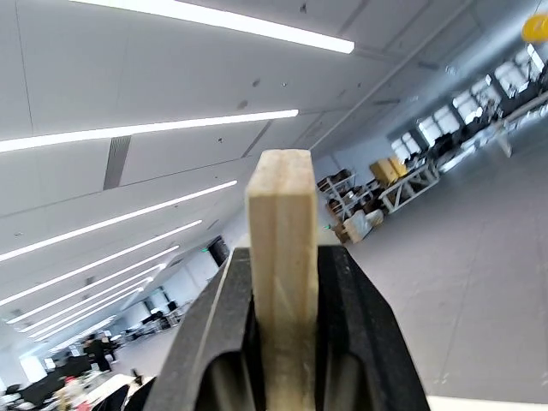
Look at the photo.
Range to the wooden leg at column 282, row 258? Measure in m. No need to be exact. 0.06
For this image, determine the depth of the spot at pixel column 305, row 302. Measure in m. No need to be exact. 0.06
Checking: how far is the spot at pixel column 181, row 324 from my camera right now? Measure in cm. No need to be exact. 6
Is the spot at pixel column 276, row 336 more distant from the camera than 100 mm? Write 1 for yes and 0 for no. 0
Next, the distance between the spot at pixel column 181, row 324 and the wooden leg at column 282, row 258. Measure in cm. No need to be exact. 3
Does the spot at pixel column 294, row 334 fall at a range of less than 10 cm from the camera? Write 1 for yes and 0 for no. 1
